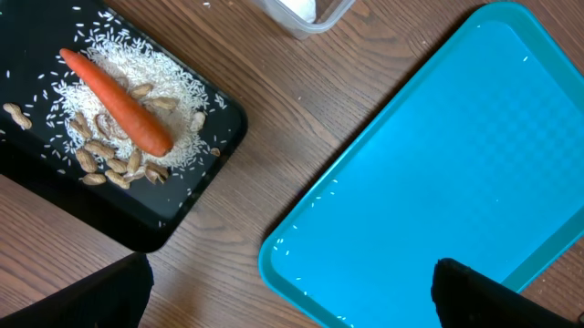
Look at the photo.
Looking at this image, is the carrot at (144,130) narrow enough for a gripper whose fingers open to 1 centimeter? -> No
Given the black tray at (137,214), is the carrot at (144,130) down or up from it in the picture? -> Up
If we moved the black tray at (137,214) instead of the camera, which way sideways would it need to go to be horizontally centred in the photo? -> Right
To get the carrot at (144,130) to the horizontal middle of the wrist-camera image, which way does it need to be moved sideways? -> Right
